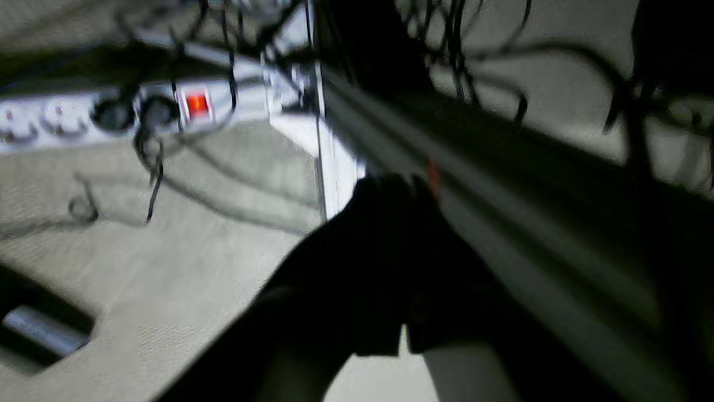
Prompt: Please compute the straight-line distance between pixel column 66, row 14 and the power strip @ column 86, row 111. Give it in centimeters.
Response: about 11.7 centimetres

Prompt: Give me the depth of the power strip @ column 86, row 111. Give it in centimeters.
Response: about 47.2 centimetres

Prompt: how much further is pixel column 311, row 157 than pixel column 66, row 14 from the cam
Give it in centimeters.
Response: about 12.9 centimetres

